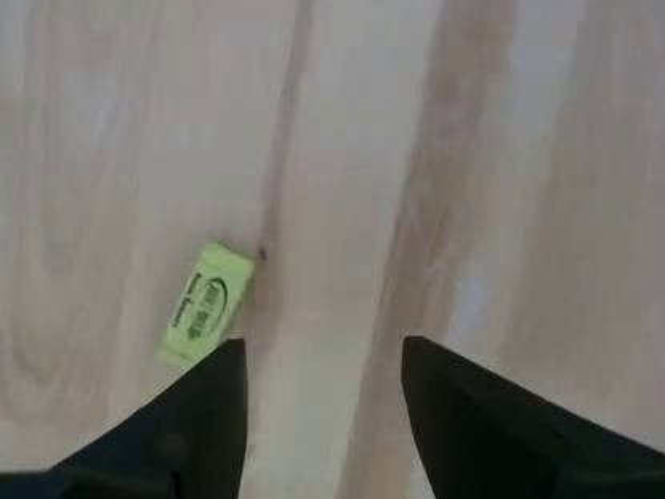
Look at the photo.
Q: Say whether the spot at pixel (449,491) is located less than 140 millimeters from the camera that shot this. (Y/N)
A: Y
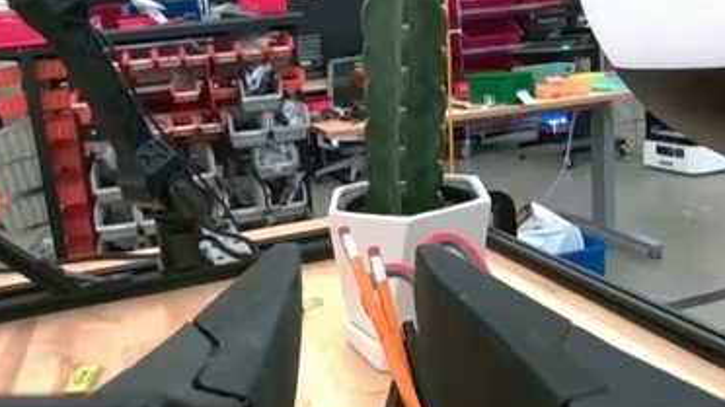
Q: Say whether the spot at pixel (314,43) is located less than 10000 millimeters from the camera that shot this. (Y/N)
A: Y
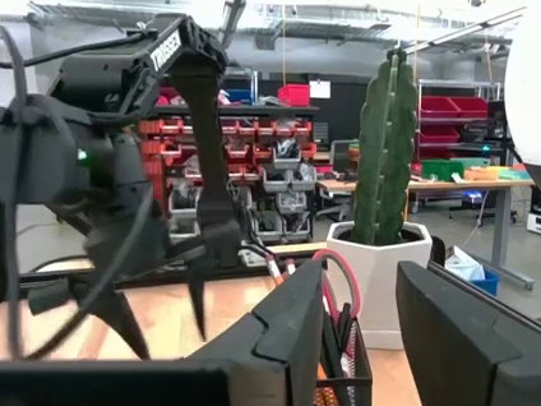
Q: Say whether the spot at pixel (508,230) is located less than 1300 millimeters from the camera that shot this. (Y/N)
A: N
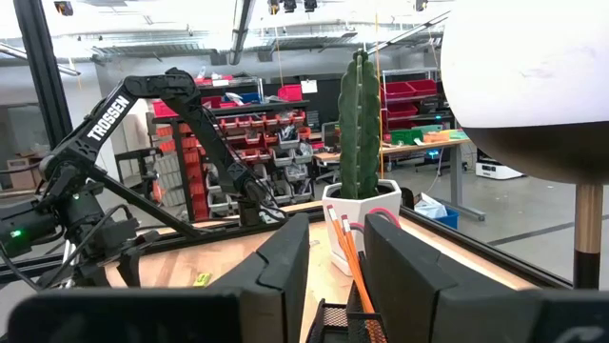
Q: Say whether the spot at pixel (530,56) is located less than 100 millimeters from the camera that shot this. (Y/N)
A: N
